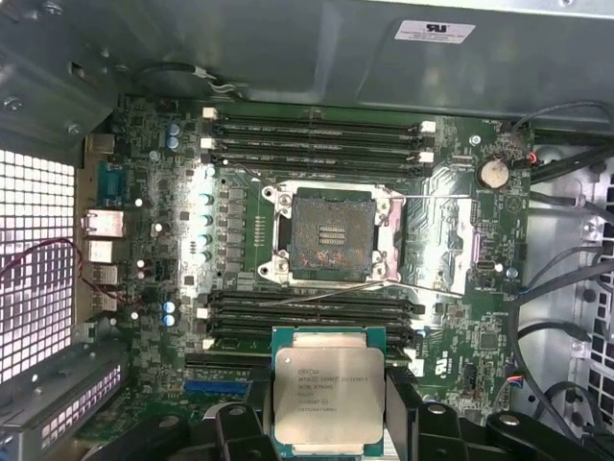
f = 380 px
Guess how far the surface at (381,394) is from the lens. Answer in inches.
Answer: 5.6 inches
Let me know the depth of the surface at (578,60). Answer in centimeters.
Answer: 18.1 centimeters
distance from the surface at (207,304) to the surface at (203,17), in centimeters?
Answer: 17.8 centimeters
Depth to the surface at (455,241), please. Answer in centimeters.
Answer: 28.0 centimeters
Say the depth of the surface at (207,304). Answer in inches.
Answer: 10.5 inches
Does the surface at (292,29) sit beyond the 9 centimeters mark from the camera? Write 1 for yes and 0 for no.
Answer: 1
